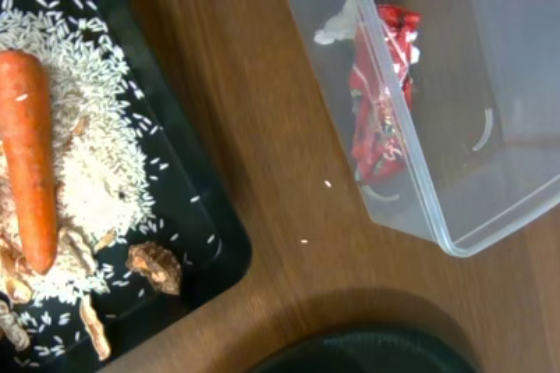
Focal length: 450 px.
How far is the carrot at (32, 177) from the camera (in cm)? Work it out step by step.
True size ≈ 13.0 cm
Edge pixels: (13, 50), (46, 272)
Size in the image = sqrt((46 - 13)^2 + (272 - 50)^2) = 224 px
Distance from the camera = focal length * true size / size in the image = 450 * 13.0 / 224 = 26.1 cm
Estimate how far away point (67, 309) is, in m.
0.306
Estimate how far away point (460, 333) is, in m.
0.443
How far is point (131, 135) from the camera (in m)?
0.299
